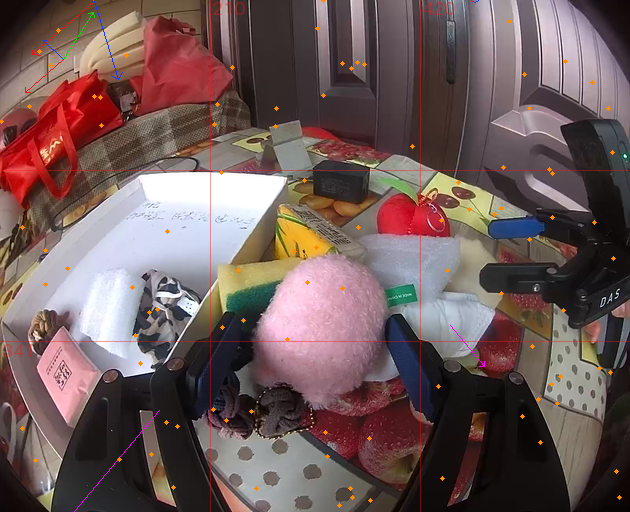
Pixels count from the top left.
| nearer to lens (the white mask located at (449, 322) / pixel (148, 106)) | the white mask located at (449, 322) |
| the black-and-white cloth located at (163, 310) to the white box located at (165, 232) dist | 14.7 cm |
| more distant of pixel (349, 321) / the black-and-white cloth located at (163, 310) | the black-and-white cloth located at (163, 310) |
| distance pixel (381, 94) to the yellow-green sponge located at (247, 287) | 65.8 cm |
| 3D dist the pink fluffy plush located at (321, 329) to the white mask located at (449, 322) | 7.5 cm |
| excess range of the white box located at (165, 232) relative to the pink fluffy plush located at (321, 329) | 14.0 cm |
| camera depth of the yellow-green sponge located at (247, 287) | 12.2 cm |
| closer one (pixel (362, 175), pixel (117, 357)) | pixel (117, 357) |
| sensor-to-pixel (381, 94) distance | 53.3 cm |
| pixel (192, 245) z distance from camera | 22.5 cm |
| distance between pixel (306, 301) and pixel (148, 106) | 73.0 cm |
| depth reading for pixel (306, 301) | 10.2 cm |
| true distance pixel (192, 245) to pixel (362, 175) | 20.1 cm |
